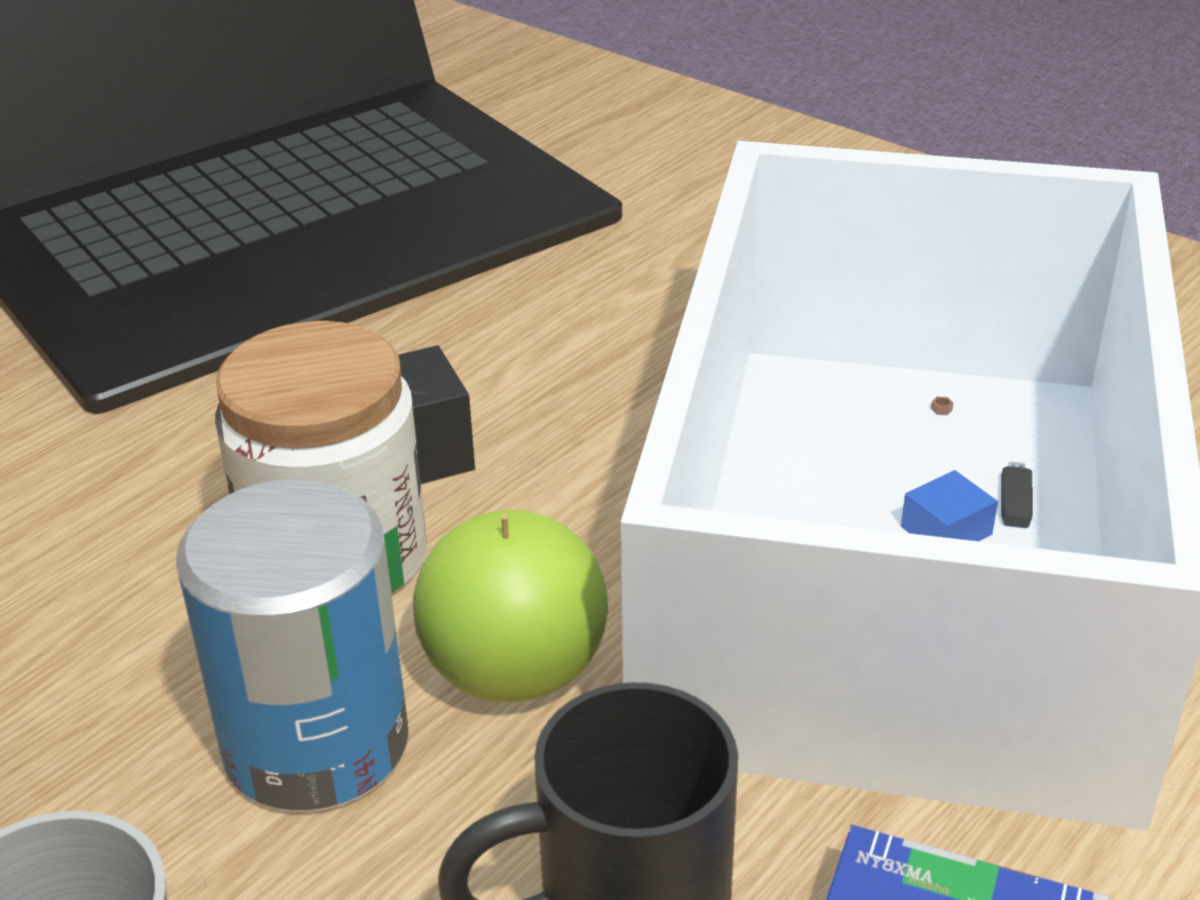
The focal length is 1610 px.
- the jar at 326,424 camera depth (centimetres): 64.6
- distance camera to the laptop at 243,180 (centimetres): 100.5
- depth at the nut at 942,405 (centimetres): 81.7
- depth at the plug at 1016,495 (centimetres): 74.8
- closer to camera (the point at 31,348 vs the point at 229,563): point at 229,563
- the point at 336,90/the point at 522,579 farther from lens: point at 336,90
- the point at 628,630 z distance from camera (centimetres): 59.7
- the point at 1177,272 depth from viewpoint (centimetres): 92.3
